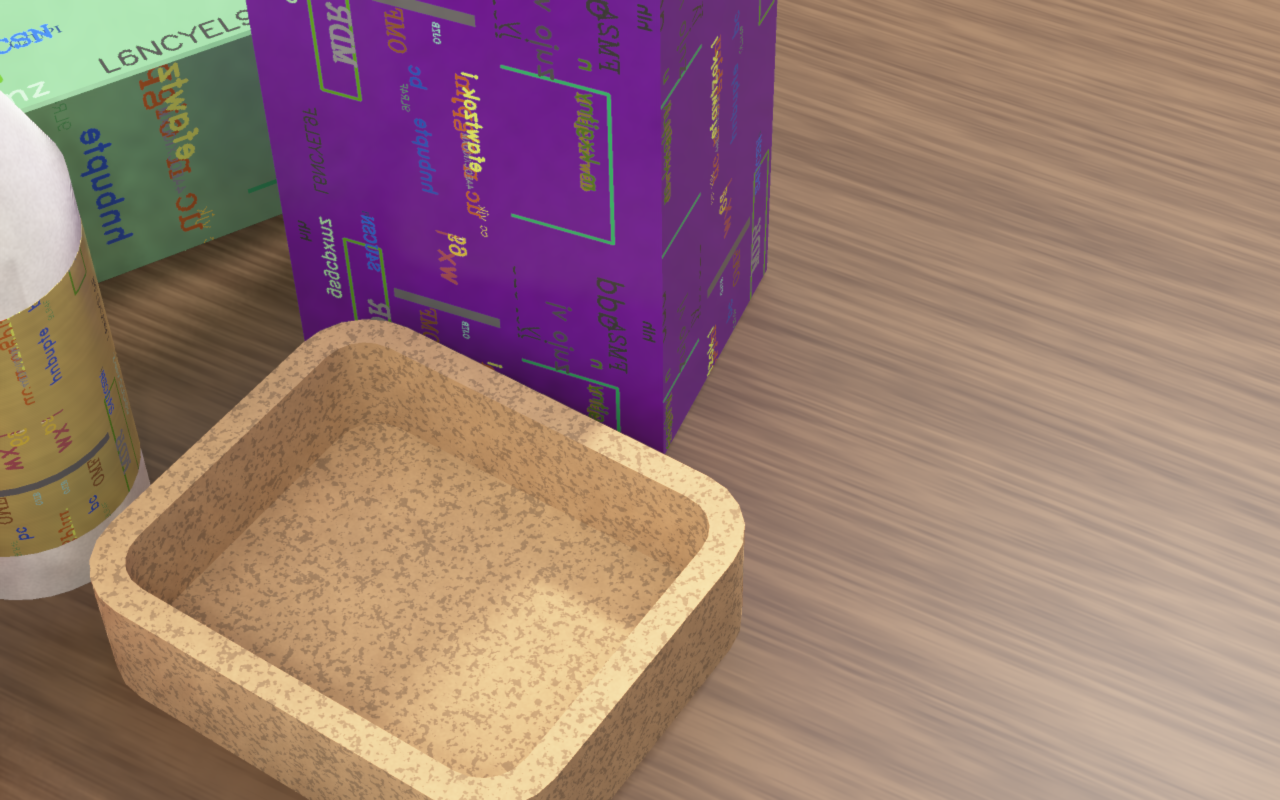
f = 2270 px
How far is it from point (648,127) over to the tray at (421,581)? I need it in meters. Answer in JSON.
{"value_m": 0.114}
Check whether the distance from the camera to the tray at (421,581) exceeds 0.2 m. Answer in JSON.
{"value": true}
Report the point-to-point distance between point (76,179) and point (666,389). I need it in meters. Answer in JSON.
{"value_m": 0.151}
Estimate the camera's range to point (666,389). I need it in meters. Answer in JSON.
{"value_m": 0.506}
